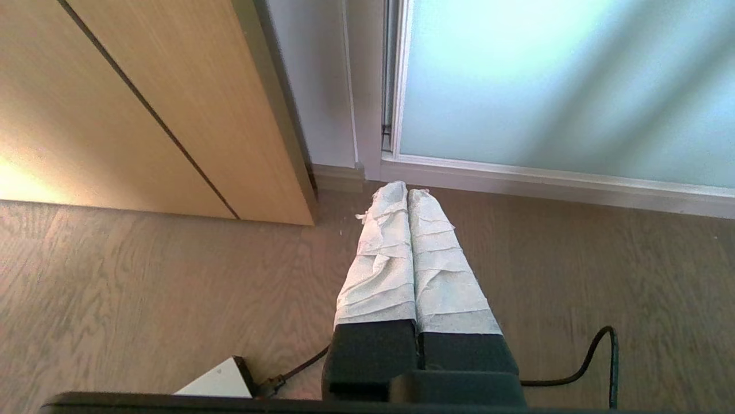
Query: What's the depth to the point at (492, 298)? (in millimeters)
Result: 660 mm
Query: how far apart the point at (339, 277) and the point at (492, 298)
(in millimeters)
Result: 272 mm
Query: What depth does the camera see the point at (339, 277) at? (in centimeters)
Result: 65.9 cm
